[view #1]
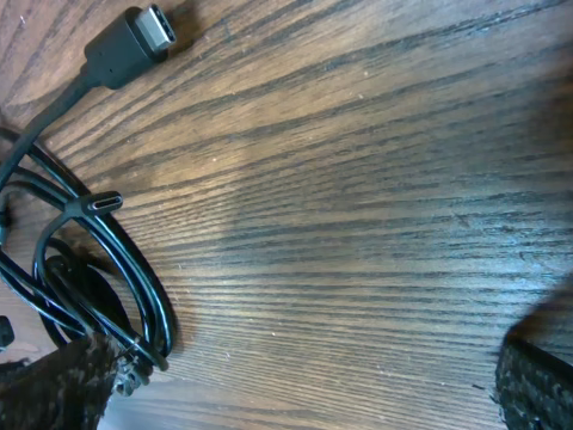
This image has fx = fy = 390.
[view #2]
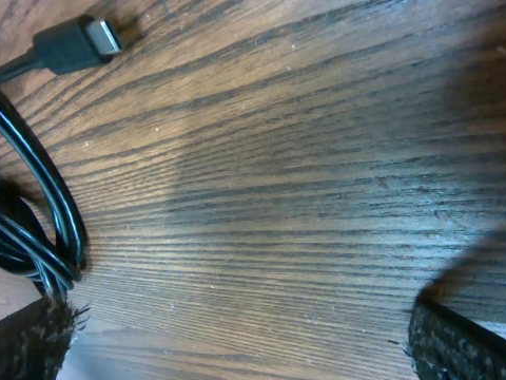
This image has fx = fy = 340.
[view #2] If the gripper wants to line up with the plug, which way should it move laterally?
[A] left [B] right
[A]
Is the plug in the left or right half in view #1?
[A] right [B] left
[B]
